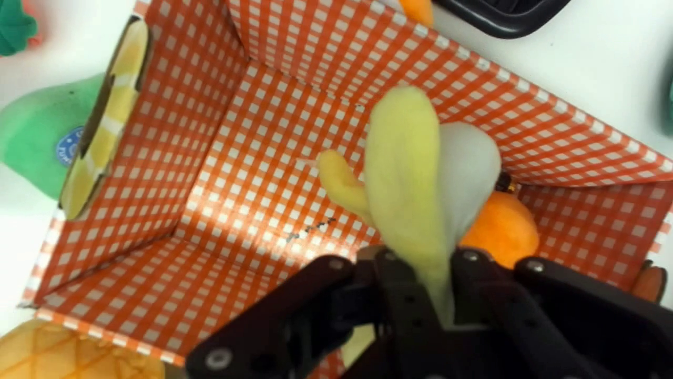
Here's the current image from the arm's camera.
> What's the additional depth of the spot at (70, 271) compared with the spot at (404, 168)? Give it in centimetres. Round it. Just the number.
6
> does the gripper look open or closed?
mostly closed
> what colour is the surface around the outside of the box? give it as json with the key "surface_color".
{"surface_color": "white"}
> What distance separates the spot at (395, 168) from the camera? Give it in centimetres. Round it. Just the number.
12
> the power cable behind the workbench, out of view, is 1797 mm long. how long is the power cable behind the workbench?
the power cable is 1797 mm long.
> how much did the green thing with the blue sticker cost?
i can't tell what it cost from a photo.
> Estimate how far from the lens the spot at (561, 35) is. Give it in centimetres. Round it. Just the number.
28
